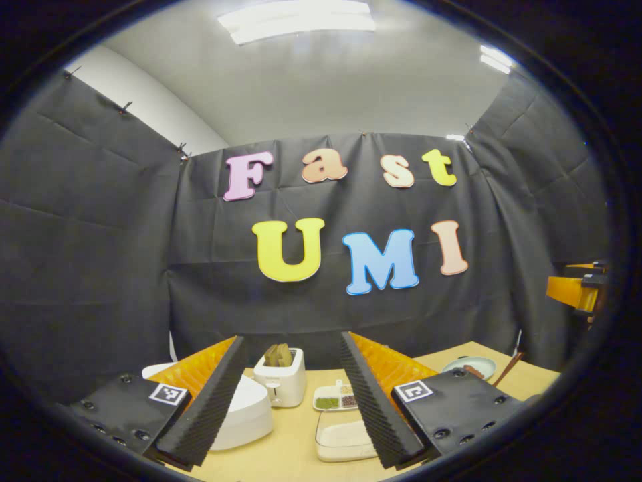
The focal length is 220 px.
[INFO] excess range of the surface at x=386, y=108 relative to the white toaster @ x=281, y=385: 1.641 metres
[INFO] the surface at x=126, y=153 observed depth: 0.713 metres
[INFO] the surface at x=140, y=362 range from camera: 0.606 metres
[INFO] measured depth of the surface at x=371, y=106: 2.130 metres
